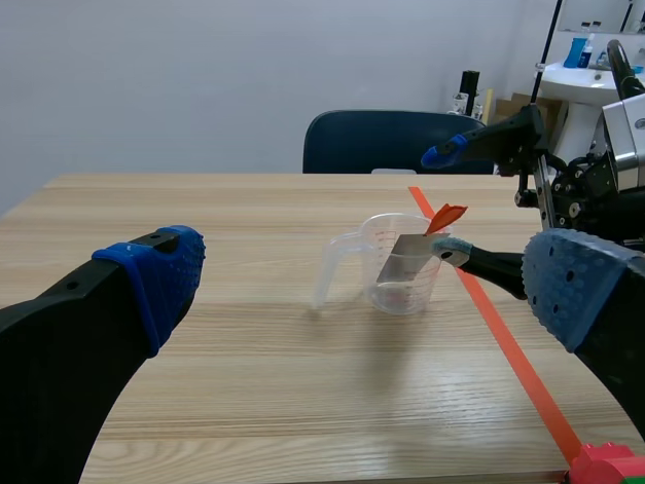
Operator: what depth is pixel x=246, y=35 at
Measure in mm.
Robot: 1120 mm
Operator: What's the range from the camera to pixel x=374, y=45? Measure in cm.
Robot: 146.4 cm
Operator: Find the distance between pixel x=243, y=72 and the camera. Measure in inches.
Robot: 45.6 in
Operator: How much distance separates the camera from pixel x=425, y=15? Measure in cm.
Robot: 159.7 cm
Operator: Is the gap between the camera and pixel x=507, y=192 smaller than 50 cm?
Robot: no
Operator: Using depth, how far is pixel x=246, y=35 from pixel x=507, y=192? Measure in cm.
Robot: 82.3 cm
